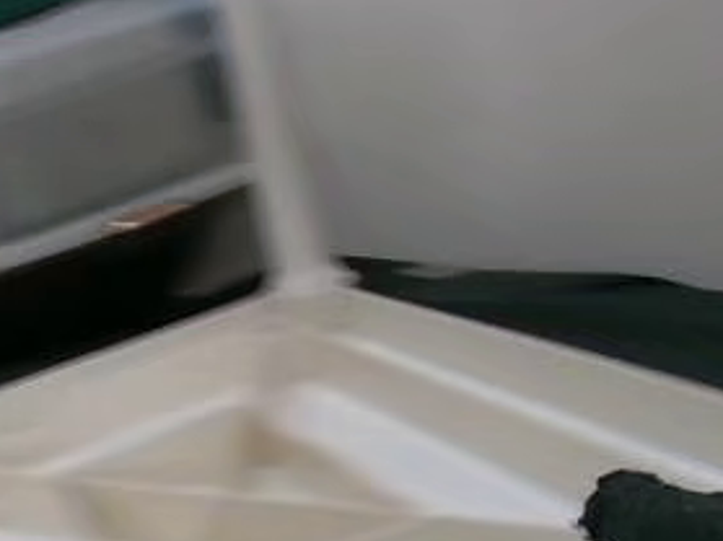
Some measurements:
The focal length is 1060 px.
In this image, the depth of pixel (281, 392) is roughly 530 mm.
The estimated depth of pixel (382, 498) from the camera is 394 mm.
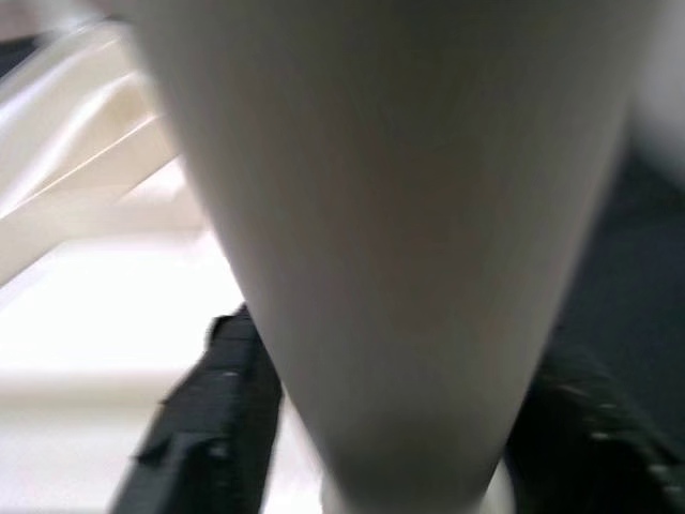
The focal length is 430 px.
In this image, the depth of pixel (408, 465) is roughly 60 mm.
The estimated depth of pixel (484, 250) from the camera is 49 mm.
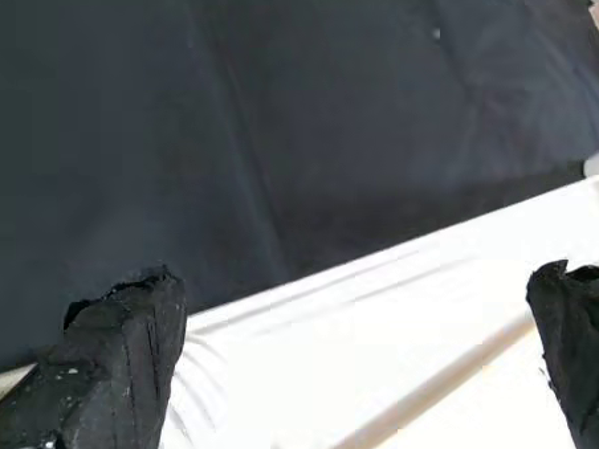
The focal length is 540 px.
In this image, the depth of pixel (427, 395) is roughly 151 mm.
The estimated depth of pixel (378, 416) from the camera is 141 mm.
